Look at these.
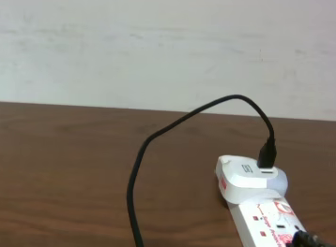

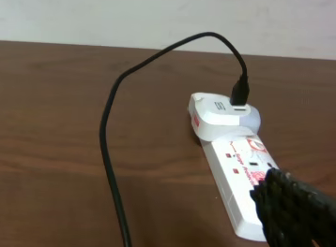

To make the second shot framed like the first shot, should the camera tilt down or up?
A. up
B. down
A. up

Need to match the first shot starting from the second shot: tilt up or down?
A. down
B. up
B. up

